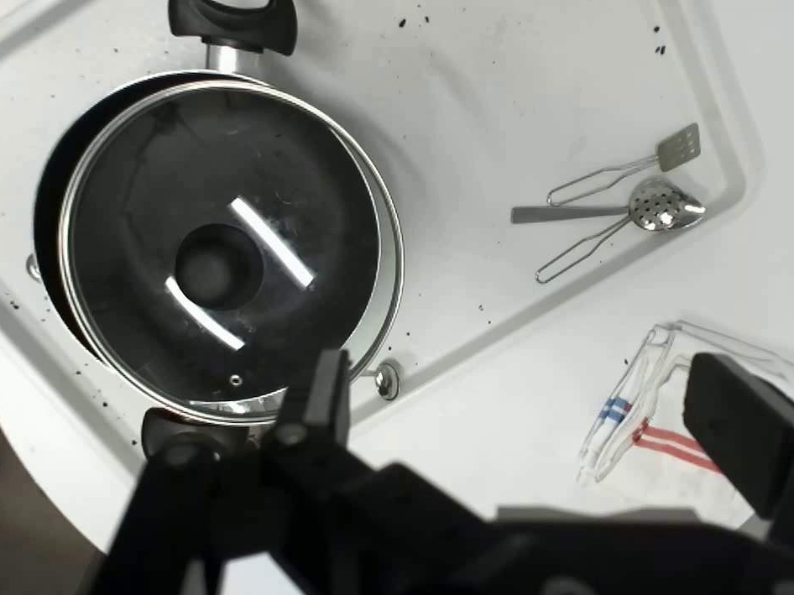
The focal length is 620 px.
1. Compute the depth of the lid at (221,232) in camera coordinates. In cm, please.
39.0 centimetres
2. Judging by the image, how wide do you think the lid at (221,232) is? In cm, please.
23.4 centimetres
